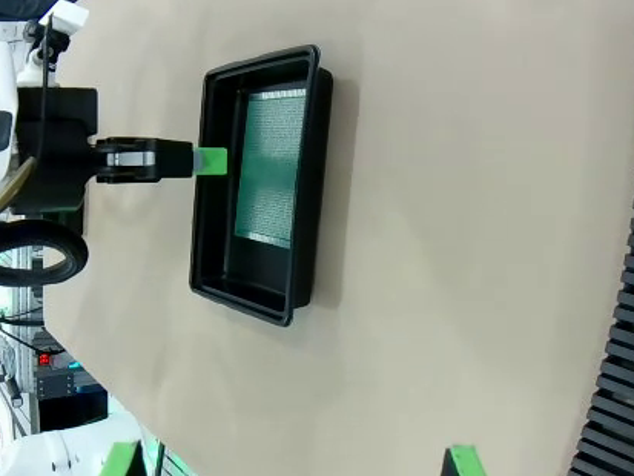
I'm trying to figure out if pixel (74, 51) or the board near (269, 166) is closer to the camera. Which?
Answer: The board near (269, 166)
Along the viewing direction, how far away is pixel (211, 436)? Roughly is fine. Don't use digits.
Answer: Forty-nine centimetres
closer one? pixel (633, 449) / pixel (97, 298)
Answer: Pixel (633, 449)
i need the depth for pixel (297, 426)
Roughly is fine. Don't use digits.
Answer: Forty centimetres
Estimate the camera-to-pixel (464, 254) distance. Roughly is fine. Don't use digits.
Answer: Thirty centimetres
